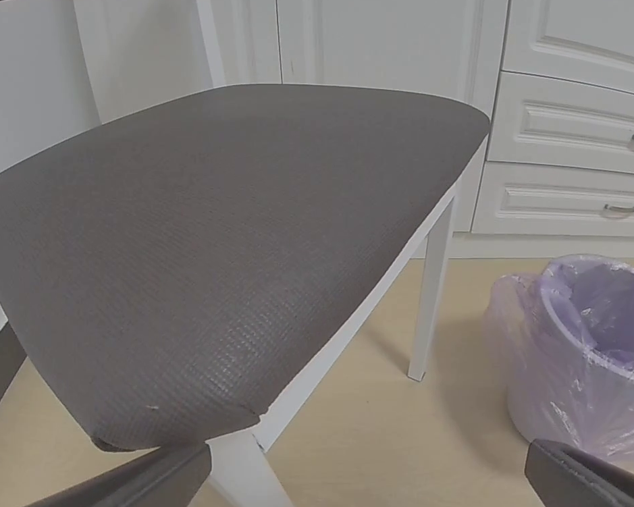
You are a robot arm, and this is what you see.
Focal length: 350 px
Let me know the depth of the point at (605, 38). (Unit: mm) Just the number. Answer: 469
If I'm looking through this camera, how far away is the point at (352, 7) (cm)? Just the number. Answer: 52.1
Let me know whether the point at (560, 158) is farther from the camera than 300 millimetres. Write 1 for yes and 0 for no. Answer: 1
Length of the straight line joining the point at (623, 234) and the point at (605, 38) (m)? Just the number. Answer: 0.513
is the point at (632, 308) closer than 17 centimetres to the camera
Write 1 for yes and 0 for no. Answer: 0
